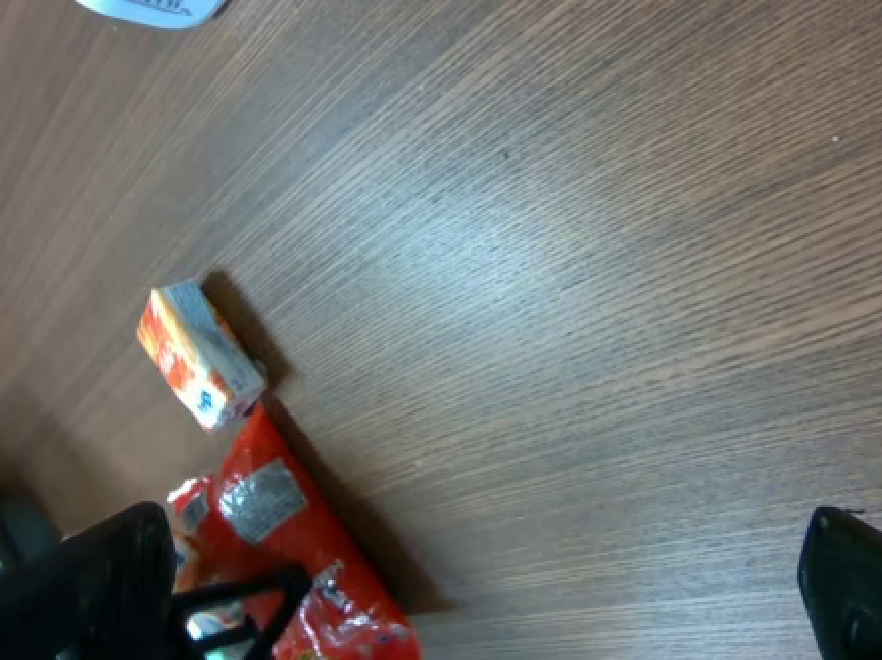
The width across the small orange carton works out to 4.5 cm.
The longest measurement of the small orange carton is around 7.9 cm.
The depth of the small orange carton is 33.5 cm.
